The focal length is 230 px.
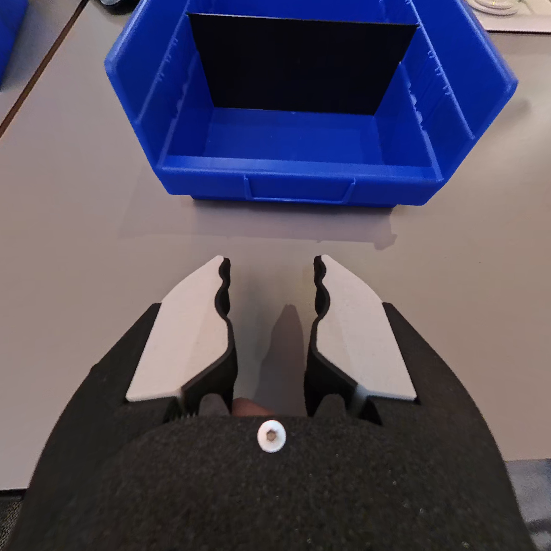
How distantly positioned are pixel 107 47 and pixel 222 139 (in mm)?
255

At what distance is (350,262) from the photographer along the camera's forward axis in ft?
0.627

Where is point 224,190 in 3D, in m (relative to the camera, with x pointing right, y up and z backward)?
(-0.039, 0.065, -0.177)

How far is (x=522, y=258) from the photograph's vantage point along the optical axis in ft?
0.639

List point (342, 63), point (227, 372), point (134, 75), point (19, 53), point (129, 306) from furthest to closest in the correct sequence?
point (19, 53)
point (342, 63)
point (129, 306)
point (134, 75)
point (227, 372)

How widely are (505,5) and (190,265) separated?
0.634 meters

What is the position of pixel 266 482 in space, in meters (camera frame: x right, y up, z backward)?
(-0.002, -0.038, -0.043)

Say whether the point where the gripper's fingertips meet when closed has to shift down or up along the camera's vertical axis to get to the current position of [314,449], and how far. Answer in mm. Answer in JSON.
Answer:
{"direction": "down", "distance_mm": 45}

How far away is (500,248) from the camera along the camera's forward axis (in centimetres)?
19.9

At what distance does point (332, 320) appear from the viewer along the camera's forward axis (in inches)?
3.26

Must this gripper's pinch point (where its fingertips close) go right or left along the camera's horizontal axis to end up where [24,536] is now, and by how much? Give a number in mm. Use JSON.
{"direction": "left", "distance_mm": 42}

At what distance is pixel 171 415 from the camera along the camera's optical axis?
58 mm

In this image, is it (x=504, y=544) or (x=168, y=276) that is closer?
(x=504, y=544)

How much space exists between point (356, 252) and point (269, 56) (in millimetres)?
201

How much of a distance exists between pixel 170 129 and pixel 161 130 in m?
0.012

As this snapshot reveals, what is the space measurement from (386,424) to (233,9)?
0.434m

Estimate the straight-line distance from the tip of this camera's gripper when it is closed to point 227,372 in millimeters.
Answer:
83

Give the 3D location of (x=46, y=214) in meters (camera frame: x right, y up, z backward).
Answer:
(-0.201, 0.053, -0.204)

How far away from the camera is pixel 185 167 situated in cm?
16.1

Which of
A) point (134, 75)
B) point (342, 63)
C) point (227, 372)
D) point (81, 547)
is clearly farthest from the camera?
point (342, 63)

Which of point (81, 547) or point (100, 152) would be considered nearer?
point (81, 547)

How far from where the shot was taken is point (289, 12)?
0.933ft

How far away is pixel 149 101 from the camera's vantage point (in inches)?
5.80

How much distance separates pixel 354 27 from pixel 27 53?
44.7 centimetres

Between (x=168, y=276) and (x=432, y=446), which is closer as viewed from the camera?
(x=432, y=446)

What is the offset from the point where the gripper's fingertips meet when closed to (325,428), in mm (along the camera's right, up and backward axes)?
(13, -43, 93)

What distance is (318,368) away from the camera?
7.1cm
